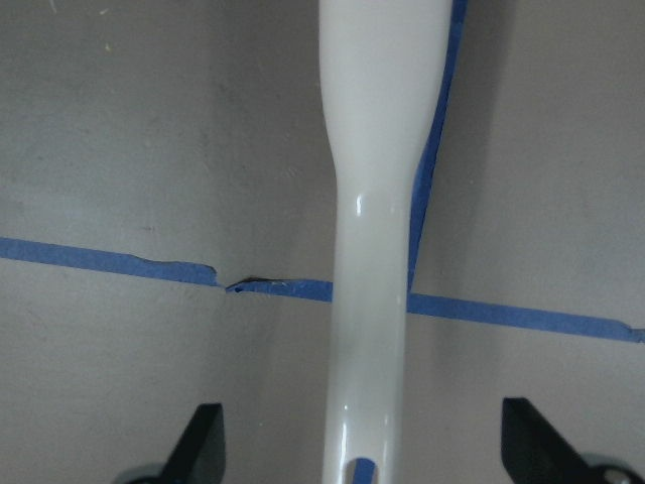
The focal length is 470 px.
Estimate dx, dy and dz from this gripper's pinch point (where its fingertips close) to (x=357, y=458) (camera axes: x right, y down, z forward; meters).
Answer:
(-0.002, 0.008, -0.017)

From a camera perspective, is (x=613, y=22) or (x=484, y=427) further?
(x=484, y=427)

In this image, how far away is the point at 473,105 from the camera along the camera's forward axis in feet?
0.617

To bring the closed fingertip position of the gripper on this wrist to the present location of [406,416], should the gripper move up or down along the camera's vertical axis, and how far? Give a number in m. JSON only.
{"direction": "down", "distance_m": 0.029}

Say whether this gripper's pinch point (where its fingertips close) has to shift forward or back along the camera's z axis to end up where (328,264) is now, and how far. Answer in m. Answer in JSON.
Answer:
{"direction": "forward", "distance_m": 0.051}

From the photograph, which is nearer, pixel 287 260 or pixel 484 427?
pixel 287 260

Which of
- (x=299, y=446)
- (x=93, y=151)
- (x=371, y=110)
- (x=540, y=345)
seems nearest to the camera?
(x=371, y=110)

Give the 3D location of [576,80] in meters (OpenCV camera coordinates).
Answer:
(0.100, -0.065, 0.184)

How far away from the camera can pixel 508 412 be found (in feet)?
0.461

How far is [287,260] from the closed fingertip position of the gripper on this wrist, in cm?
7.7

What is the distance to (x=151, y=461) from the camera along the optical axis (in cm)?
24.7

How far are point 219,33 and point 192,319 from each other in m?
0.126

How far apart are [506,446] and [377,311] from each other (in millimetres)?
57

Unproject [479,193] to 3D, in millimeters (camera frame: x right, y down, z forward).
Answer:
(66, -22, 199)

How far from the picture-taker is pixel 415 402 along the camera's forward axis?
0.759 ft

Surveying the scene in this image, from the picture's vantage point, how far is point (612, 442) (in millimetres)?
235

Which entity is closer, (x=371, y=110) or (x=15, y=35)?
(x=371, y=110)

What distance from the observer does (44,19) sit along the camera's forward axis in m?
0.184

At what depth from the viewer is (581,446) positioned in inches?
9.29

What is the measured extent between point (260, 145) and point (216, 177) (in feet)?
0.079

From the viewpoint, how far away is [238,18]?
0.597ft

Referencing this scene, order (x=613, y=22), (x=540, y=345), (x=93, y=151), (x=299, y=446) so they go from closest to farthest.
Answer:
(x=613, y=22) < (x=93, y=151) < (x=540, y=345) < (x=299, y=446)

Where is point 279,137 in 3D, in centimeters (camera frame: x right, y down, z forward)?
(-1.8, -4.4, 19.5)

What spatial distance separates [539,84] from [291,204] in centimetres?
11.1

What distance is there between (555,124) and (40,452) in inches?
11.73

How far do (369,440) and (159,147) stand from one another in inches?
5.58

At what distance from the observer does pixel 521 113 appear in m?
0.188
